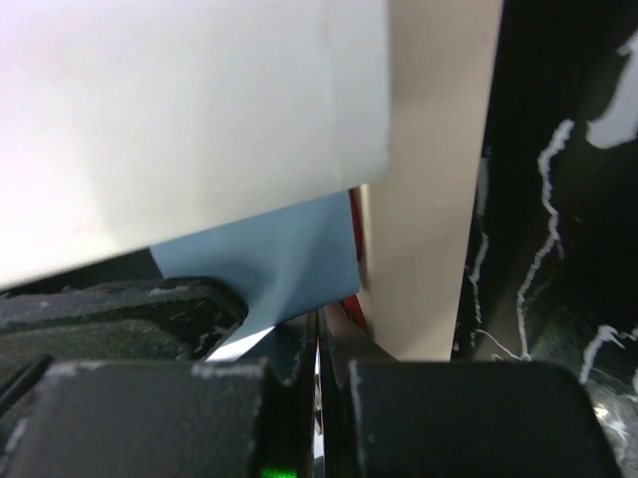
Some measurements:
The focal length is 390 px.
How far does the surface at <46, 125> sit from the surface at <532, 124>? Answer in inches. A rough figure will do. Answer in JSON. -> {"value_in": 4}
In this picture, how far from the camera is the surface at <28, 377>? Answer in inches. A rough figure will do. Answer in JSON. -> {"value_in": 3}
Let me know the depth of the surface at <254, 323>. Answer in inches. A rough figure will do. Answer in JSON. -> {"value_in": 4}
the depth at the surface at <279, 336>? Answer in inches. A rough figure will do. Answer in JSON. -> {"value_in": 4}
How far is the surface at <580, 305> away from the surface at <28, 377>? Answer in inches. A rough figure will do. Answer in JSON. -> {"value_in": 5}
